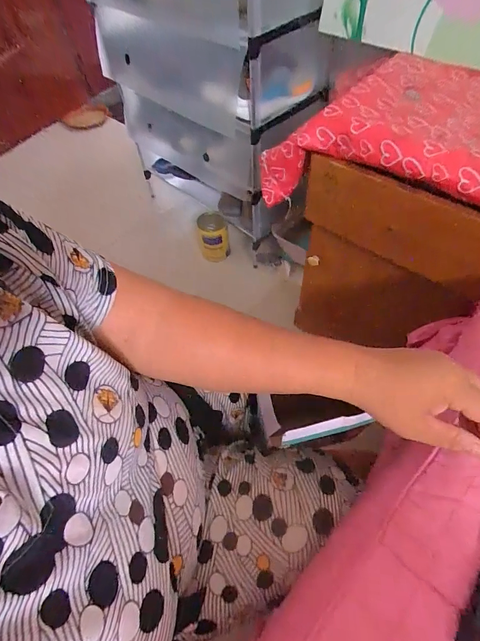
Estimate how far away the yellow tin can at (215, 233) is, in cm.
119.6
